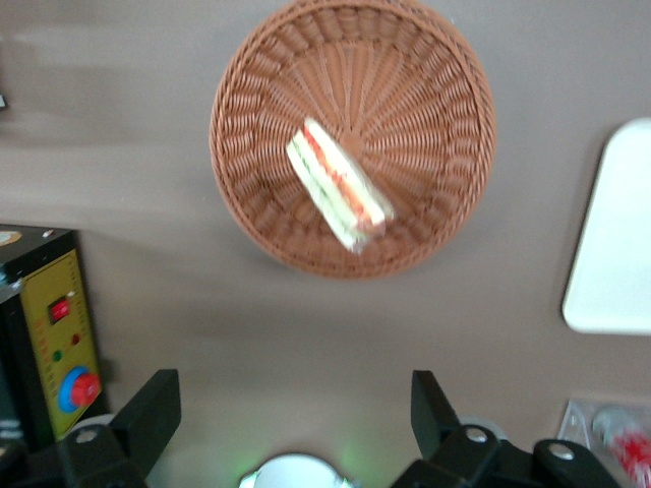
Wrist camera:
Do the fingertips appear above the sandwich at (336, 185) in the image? No.
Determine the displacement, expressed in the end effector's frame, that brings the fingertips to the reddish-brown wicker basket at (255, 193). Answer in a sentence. The gripper should go 7.1cm left, 6.7cm up and 31.2cm forward.
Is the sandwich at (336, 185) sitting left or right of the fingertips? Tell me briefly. Right, no doubt.
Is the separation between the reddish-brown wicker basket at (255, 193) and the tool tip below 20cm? No.
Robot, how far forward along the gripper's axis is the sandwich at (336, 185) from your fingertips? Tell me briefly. Roughly 23.7cm ahead of the tips.
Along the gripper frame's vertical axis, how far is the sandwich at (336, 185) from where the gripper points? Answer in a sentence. You need 7.6cm up.
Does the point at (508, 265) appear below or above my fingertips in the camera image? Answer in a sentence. In the camera image, the point at (508, 265) is above the fingertips.
